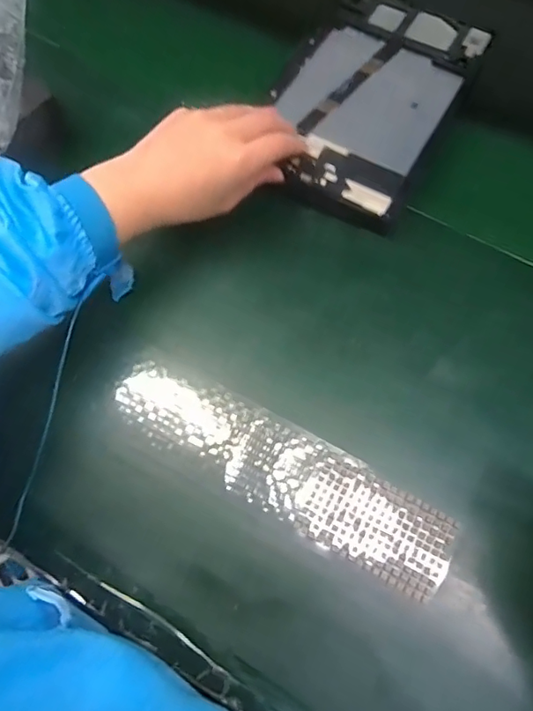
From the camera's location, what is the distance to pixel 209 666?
0.32 meters

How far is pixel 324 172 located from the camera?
1.361 feet

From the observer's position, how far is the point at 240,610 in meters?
0.33

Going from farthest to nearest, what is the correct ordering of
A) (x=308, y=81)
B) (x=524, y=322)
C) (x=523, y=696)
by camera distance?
(x=308, y=81), (x=524, y=322), (x=523, y=696)

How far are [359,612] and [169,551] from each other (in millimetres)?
133

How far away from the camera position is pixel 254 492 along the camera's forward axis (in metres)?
0.35

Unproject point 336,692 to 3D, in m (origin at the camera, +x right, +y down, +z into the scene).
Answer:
(0.044, 0.212, 0.312)

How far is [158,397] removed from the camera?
1.256 ft

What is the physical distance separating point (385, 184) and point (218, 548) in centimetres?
30.6

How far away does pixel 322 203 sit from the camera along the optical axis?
41.4cm

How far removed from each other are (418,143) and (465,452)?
25.6 cm

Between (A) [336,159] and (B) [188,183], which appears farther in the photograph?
(A) [336,159]

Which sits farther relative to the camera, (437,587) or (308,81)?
(308,81)

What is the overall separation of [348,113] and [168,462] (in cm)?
33.1

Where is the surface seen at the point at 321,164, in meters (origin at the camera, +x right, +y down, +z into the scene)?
(0.045, -0.156, 0.420)

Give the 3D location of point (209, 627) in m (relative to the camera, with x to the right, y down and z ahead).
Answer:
(-0.037, 0.178, 0.327)

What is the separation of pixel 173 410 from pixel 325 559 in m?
0.15

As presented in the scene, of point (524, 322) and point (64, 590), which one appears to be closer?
point (64, 590)

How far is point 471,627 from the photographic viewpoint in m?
0.32

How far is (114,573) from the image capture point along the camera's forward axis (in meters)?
0.35

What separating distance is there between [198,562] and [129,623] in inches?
2.29

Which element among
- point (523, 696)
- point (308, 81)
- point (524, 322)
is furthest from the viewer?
point (308, 81)

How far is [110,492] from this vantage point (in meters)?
0.36
